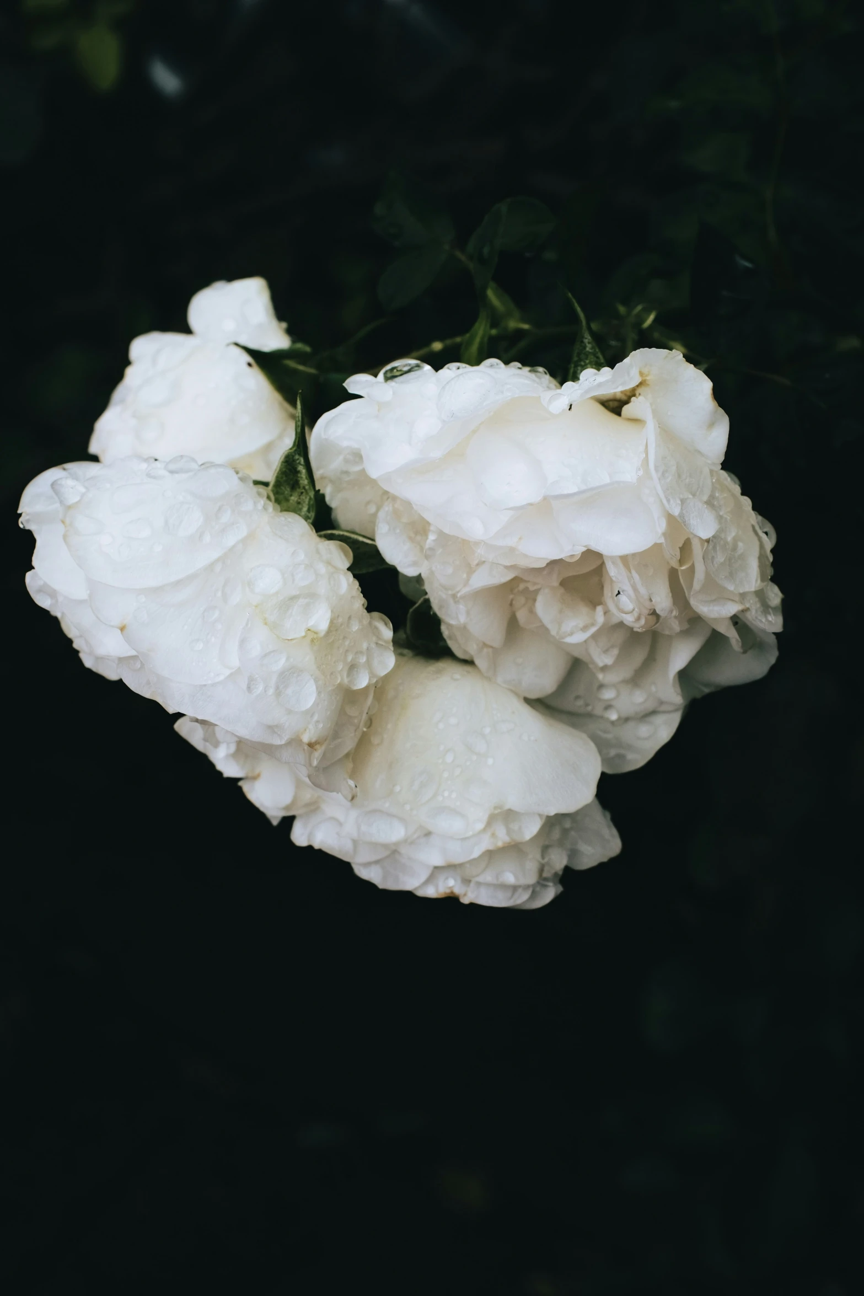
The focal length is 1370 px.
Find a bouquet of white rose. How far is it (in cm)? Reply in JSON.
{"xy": [482, 552], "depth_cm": 22.7}
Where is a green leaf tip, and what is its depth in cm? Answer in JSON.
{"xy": [295, 475], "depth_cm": 24.1}
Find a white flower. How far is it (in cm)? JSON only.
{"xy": [560, 516], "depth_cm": 22.1}
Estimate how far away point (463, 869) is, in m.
0.25
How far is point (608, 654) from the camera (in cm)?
24.6
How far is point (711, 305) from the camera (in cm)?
28.9
